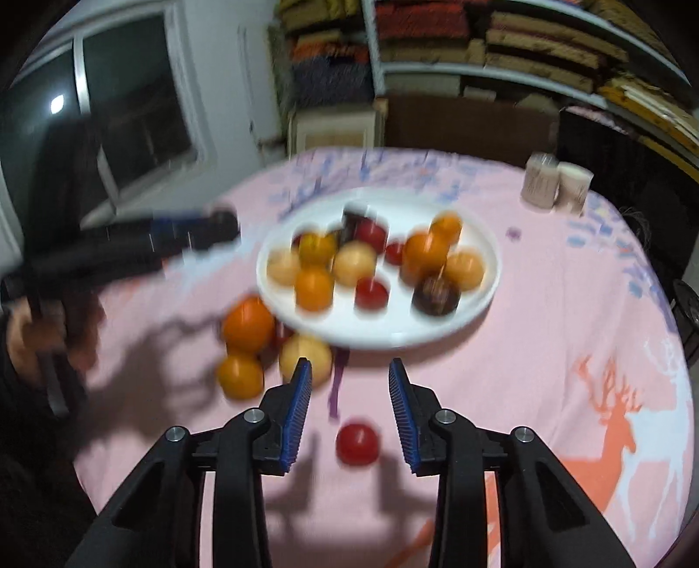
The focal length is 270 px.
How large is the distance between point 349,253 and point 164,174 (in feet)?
4.584

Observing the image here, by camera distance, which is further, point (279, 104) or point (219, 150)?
point (279, 104)

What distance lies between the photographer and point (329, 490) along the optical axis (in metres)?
0.143

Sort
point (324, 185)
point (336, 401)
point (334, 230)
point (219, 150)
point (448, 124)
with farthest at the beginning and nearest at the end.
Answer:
point (219, 150) > point (448, 124) > point (324, 185) > point (334, 230) > point (336, 401)

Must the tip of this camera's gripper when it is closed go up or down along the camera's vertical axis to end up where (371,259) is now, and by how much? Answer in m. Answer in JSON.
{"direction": "up", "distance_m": 0.073}

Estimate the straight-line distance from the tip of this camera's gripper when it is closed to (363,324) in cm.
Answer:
10.6

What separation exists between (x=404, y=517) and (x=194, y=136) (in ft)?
5.490

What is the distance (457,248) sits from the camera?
0.295m

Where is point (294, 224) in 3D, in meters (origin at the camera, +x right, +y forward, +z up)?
(-0.073, 0.332, 0.094)

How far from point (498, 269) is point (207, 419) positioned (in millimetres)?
292

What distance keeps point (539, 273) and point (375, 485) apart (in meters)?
0.283

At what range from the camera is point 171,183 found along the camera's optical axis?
1047 millimetres

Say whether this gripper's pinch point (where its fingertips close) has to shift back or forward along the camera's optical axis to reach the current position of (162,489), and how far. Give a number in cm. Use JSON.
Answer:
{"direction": "back", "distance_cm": 8.9}

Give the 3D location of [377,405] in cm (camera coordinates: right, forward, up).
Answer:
(1.9, 18.7, -7.9)

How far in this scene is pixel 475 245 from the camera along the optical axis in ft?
0.914

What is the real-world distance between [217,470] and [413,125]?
1453 mm

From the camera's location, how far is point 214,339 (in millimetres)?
251

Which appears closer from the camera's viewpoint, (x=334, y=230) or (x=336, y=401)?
(x=336, y=401)

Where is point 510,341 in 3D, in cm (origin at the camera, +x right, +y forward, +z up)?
(14.1, 20.7, -3.9)

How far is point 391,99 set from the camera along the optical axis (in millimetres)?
1099

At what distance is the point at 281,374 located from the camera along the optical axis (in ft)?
0.641

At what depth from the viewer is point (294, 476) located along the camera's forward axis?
0.152 metres

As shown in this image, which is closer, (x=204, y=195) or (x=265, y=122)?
(x=204, y=195)

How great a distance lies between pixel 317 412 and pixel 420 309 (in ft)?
0.411

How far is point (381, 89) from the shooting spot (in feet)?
3.661

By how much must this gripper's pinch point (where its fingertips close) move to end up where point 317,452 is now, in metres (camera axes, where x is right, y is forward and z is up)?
(-0.025, 0.036, -0.072)

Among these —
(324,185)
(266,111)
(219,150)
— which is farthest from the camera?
(266,111)
